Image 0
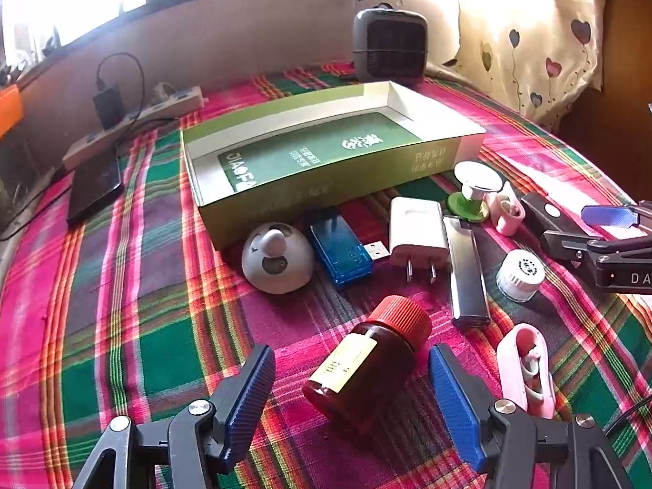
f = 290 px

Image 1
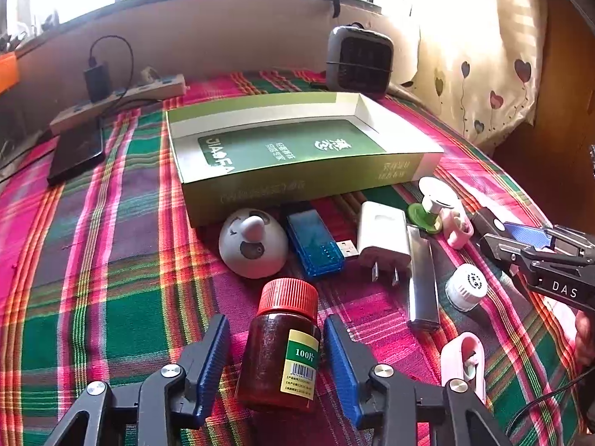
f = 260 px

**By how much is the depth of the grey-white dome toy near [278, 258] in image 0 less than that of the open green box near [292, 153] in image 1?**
0.078 meters

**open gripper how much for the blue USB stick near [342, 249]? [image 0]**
0.024 meters

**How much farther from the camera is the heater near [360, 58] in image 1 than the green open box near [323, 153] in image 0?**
0.078 meters

